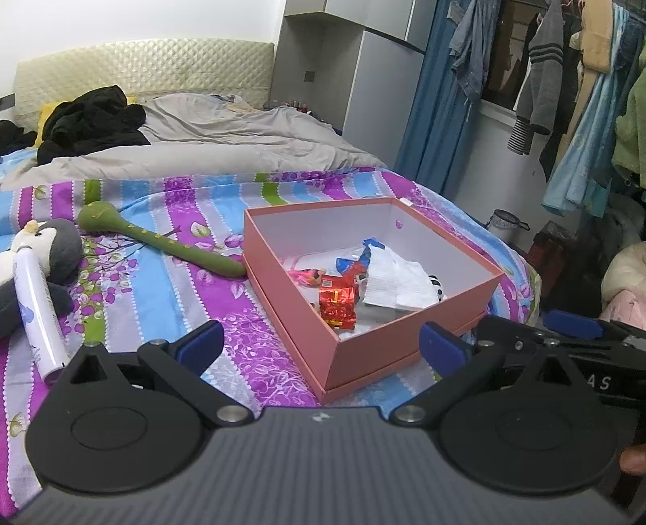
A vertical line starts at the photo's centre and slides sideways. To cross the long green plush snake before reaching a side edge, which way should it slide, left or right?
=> left
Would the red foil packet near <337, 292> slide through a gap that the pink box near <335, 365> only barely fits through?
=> yes
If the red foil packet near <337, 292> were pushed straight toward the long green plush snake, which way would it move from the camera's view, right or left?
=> left
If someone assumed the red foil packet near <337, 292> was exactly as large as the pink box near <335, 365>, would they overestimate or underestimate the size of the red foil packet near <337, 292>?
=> overestimate
